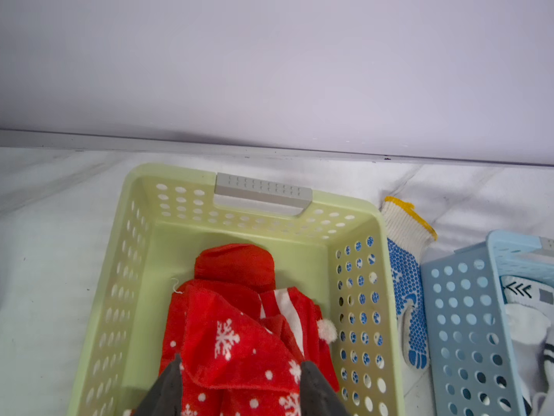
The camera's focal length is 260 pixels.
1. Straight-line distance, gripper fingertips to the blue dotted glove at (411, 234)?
I estimate 29.5 centimetres.
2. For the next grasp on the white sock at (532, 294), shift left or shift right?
I'm going with right.
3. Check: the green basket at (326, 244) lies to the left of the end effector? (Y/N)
N
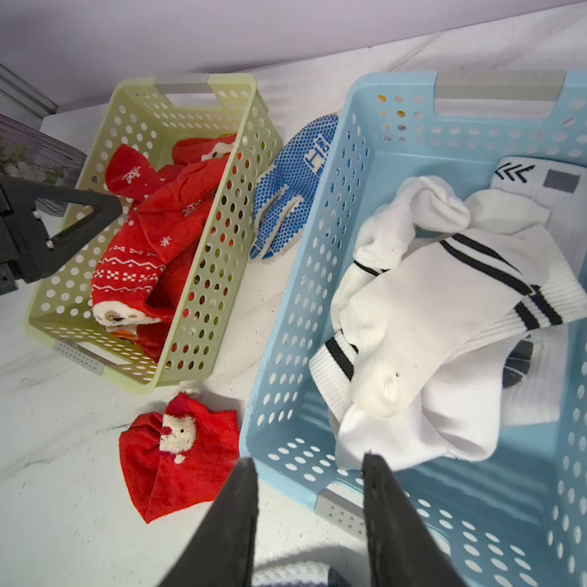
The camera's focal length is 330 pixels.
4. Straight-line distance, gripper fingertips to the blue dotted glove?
I estimate 29.7 centimetres.
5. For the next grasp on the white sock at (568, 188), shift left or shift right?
I'm going with right.
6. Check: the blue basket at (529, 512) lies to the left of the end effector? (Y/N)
N
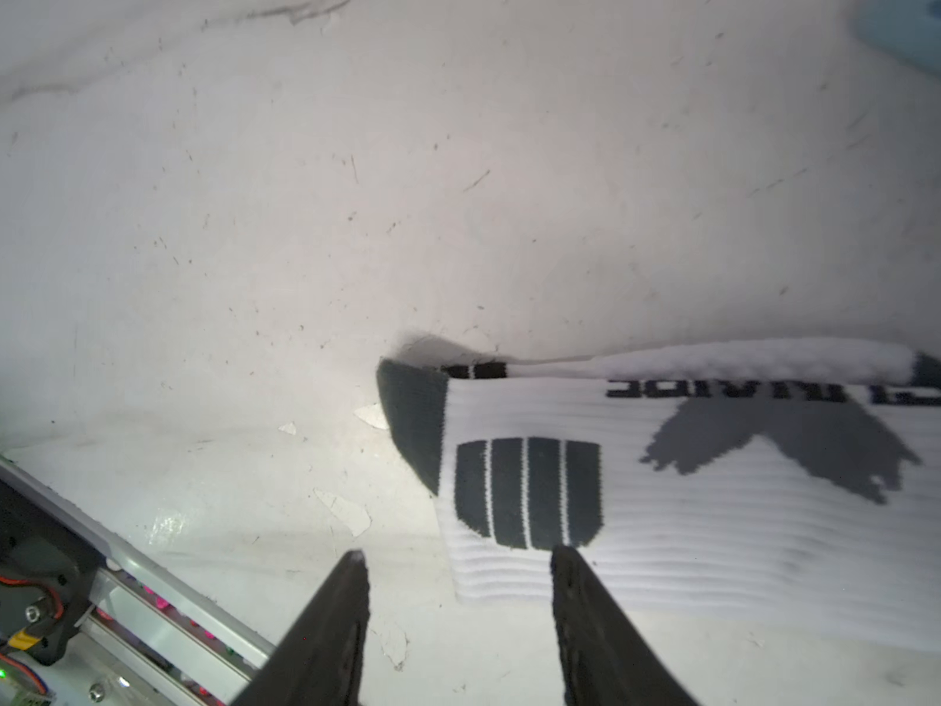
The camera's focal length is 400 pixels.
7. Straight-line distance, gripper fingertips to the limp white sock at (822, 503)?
I estimate 12.0 centimetres.
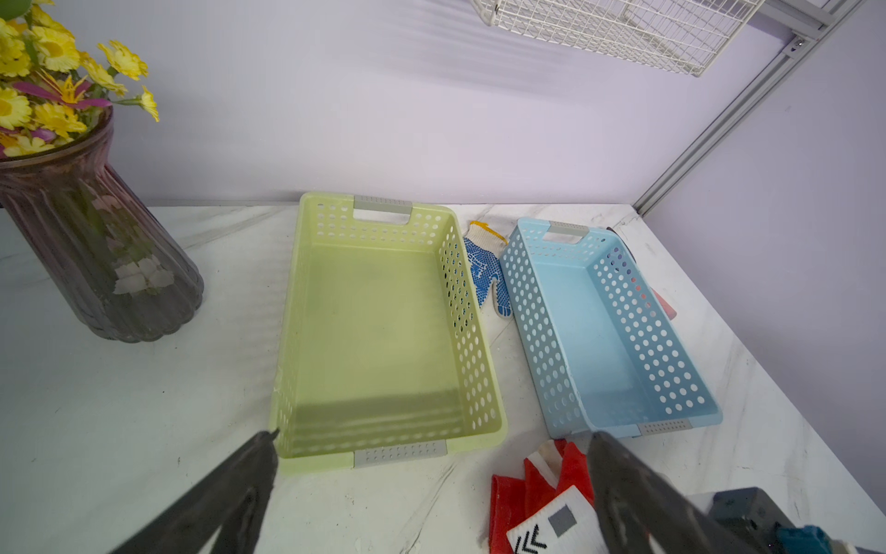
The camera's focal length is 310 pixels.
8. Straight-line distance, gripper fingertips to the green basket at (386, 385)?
I estimate 28.8 centimetres.
